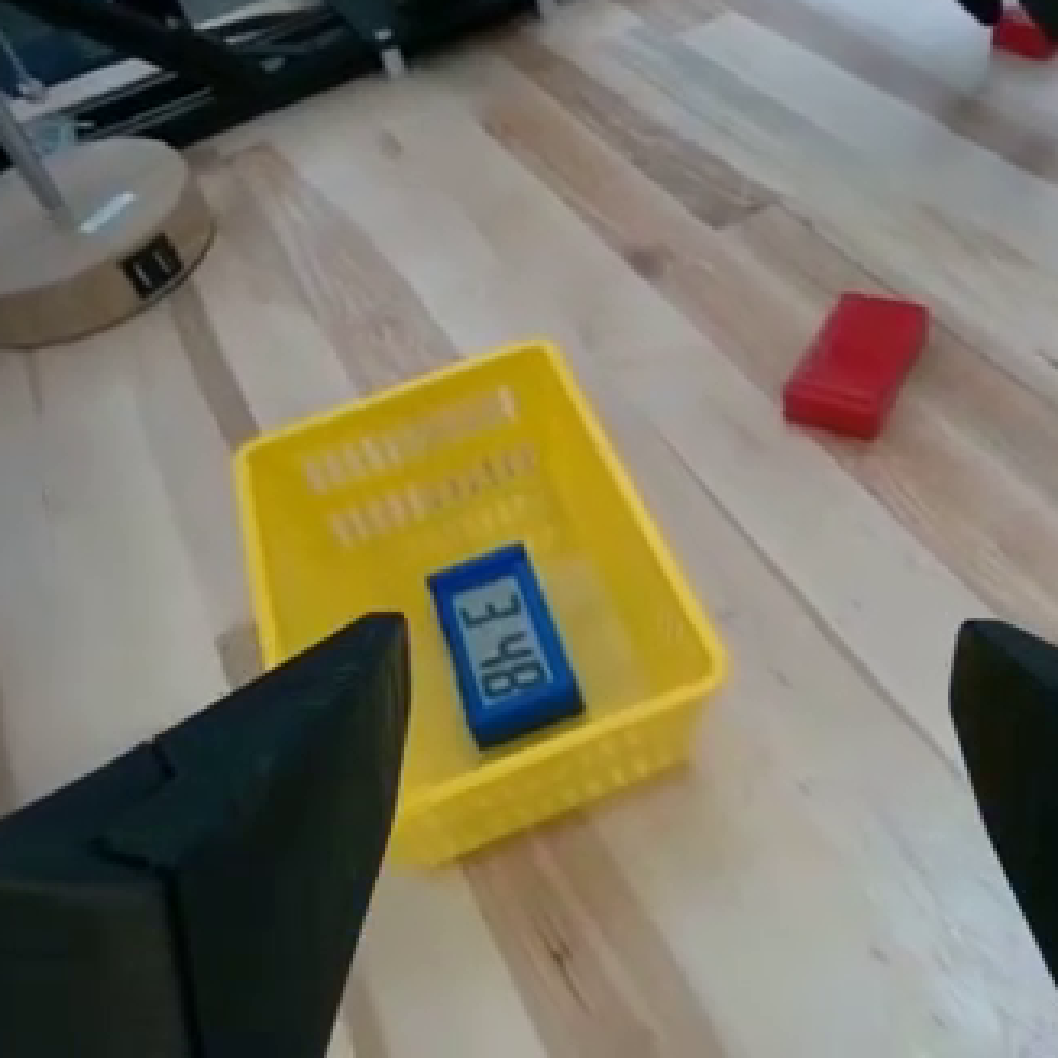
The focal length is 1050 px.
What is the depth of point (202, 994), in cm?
6.3
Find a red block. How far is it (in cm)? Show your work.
Pixel: (855, 363)
Opposite edges: (817, 342), (897, 384)
Span in the image = sqrt((897 - 817)^2 + (384 - 342)^2) = 90 px
Actual span: about 3.4 cm
Depth = focal length * actual span / span in the image = 1050 * 3.4 / 90 = 39.7 cm
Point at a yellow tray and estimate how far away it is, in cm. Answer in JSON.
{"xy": [461, 464], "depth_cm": 37.0}
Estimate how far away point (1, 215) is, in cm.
54.4
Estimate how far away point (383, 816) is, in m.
0.097
